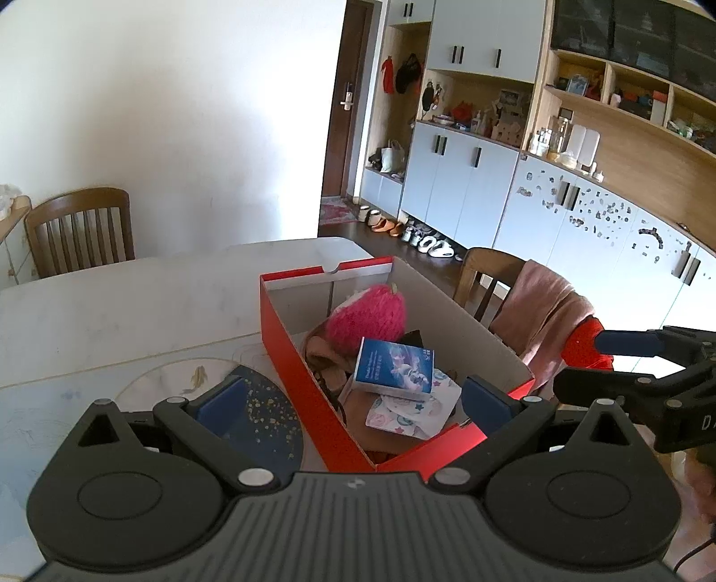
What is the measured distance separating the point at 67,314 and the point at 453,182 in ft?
7.759

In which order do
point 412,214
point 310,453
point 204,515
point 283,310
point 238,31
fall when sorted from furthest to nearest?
point 412,214
point 238,31
point 283,310
point 310,453
point 204,515

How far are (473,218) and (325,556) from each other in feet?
7.805

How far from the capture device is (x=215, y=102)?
1.014 meters

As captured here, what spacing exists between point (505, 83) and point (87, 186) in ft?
8.092

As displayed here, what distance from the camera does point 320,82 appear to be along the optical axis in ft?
3.847

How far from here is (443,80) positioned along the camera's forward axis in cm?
226.3

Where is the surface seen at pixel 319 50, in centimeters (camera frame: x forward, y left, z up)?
(108.6, 14.7, 100.7)

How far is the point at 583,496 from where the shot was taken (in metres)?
0.044

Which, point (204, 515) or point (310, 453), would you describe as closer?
point (204, 515)

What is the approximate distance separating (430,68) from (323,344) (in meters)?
2.615

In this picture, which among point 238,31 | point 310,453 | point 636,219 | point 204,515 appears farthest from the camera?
point 636,219

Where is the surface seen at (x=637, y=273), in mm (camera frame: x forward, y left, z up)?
(1275, -1465, 122)

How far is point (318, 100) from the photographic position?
1220mm

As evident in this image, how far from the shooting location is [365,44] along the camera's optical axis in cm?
256.4

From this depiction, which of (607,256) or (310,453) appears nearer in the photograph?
(310,453)

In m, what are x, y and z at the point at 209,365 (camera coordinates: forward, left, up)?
(0.408, 0.193, -0.091)

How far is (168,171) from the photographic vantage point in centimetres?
106.0

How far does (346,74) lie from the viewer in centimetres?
266.8

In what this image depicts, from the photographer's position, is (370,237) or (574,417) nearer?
(574,417)

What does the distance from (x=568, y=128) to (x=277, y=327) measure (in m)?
2.250

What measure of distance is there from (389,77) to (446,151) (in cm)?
114.3

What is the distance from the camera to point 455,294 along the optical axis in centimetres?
90.5
